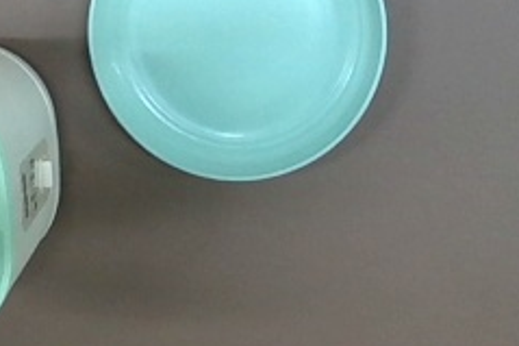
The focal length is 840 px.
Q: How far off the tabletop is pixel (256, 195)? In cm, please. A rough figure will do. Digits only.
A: 0
